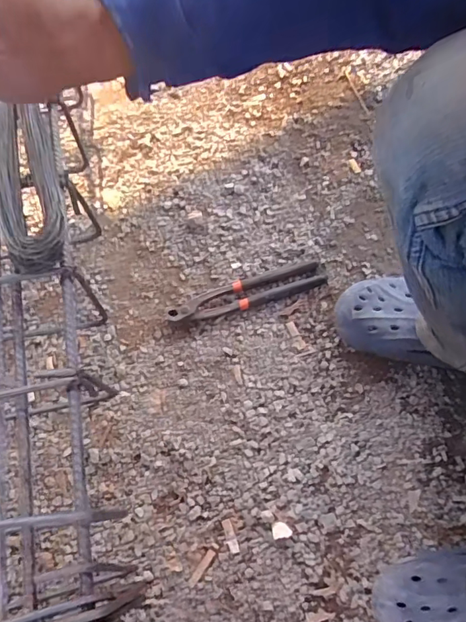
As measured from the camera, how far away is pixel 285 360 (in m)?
0.659

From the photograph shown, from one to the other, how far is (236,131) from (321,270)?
0.286 m

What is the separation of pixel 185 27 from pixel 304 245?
1.439ft

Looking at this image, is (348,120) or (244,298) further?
(348,120)

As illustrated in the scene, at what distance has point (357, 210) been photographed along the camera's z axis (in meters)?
0.745

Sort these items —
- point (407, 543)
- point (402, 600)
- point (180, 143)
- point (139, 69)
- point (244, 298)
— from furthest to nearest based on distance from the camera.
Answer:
point (180, 143)
point (244, 298)
point (407, 543)
point (402, 600)
point (139, 69)

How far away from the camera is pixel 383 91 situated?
32.83 inches

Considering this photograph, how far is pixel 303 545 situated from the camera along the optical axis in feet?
1.869

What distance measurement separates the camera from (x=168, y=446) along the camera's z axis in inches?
24.34

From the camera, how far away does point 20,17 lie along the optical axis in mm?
262

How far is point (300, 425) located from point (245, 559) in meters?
0.167

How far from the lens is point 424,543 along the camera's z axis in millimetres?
564

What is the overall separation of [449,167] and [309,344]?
0.402 meters

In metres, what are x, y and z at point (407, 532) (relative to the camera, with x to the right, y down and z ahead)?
(0.199, 0.253, 0.570)

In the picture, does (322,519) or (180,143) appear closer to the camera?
(322,519)

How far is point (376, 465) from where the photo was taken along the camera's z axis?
0.601 metres

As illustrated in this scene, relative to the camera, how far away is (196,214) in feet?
2.431

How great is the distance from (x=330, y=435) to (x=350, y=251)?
0.866ft

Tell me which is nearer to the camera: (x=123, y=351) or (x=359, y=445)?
(x=359, y=445)

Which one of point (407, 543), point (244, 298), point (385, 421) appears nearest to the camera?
point (407, 543)

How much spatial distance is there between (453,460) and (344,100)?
58.0cm

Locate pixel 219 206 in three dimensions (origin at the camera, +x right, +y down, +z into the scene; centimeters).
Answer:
(-2.1, -15.7, 75.6)

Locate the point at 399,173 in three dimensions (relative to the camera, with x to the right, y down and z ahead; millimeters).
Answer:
(104, -86, 318)
